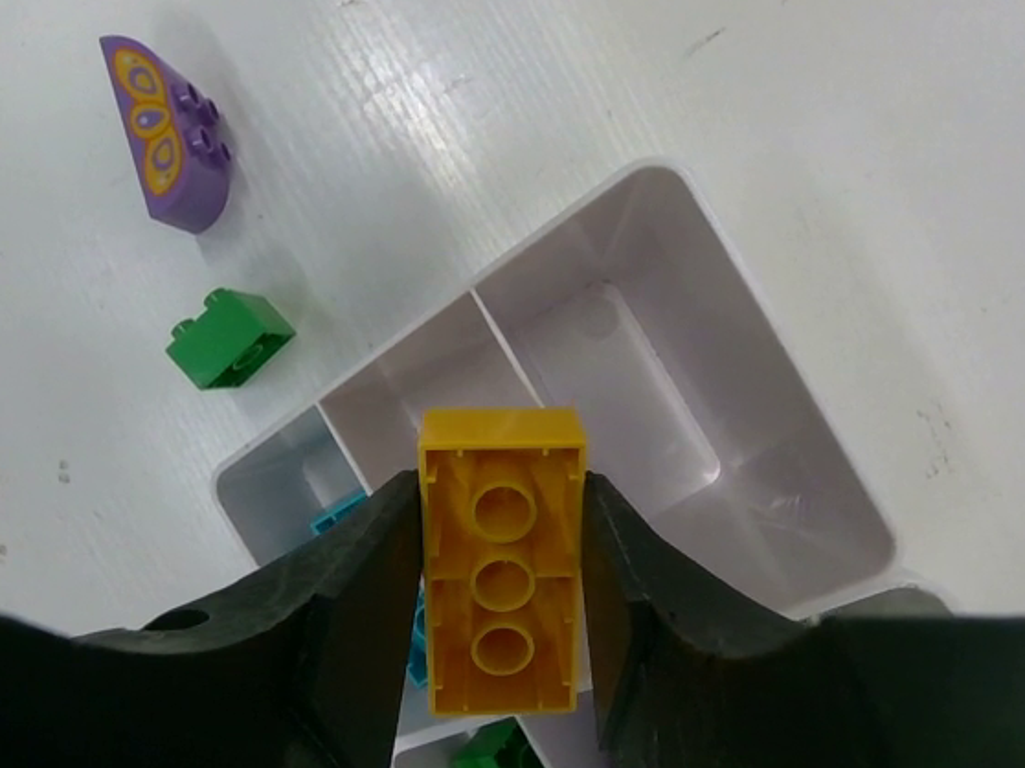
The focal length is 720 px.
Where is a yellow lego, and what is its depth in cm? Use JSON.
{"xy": [502, 471], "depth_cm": 13.7}
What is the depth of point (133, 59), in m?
0.241
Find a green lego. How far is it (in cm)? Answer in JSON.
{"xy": [221, 348], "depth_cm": 24.5}
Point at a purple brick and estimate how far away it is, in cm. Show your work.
Position in the image: (179, 149)
Endpoints: (129, 140), (218, 115)
Size in pixels = sqrt((218 - 129)^2 + (140 - 115)^2) = 92 px
True size: about 3.4 cm
Depth = focal length * true size / size in pixels = 720 * 3.4 / 92 = 26.6 cm
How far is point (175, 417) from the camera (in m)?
0.278
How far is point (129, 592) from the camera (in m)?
0.281
